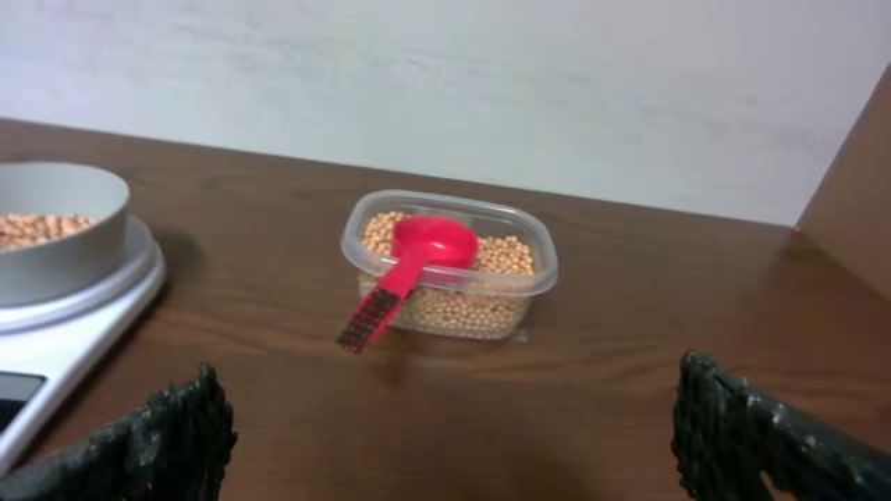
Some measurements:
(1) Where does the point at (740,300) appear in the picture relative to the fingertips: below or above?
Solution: above
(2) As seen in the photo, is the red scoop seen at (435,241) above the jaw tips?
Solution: yes
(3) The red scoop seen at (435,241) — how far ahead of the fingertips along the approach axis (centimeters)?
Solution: 24.9 cm
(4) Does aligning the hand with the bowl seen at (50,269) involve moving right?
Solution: no
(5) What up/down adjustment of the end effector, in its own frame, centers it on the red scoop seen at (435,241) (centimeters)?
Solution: down by 7.0 cm
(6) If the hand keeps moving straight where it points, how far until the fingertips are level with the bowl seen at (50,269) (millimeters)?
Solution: 151 mm
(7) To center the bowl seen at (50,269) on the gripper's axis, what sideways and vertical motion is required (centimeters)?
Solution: left by 22.1 cm, down by 4.5 cm
